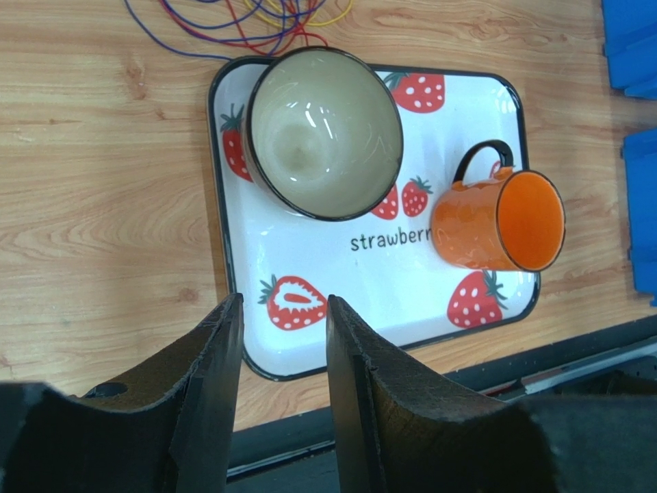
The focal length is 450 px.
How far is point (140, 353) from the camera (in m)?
0.334
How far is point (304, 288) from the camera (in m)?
0.387
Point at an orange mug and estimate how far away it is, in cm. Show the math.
Position in the image: (516, 220)
Edges: (451, 187), (560, 251)
Size in pixels = sqrt((560 - 451)^2 + (251 - 187)^2) = 126 px
Actual size ≈ 11.1 cm
Depth = focal length * actual size / size in pixels = 450 * 11.1 / 126 = 39.6 cm
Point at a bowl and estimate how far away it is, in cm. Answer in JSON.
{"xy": [321, 137], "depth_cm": 38.1}
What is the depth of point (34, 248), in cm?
30.7
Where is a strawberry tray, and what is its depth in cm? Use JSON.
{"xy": [364, 259], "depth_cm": 41.4}
